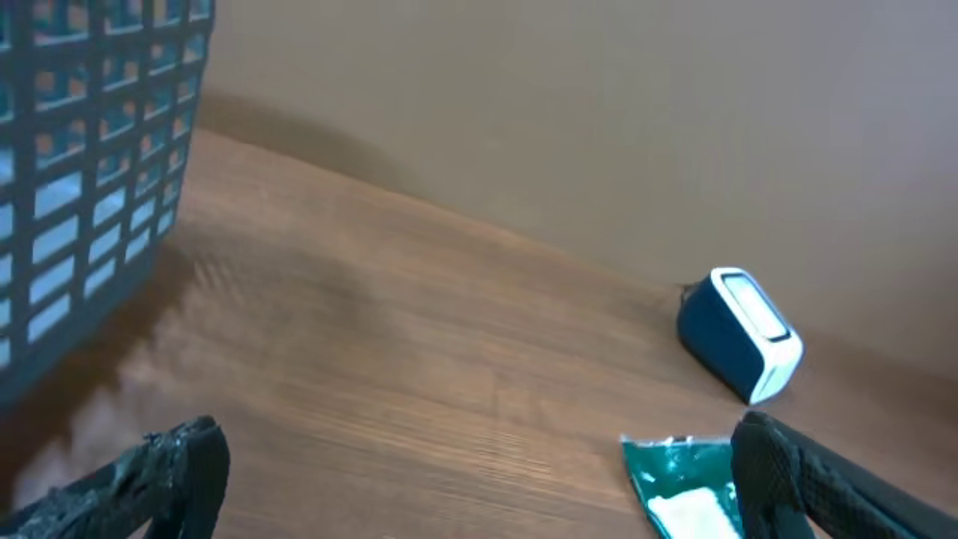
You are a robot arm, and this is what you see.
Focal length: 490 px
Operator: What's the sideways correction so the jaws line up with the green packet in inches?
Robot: 5.8 inches to the right.
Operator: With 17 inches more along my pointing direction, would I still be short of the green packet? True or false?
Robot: False.
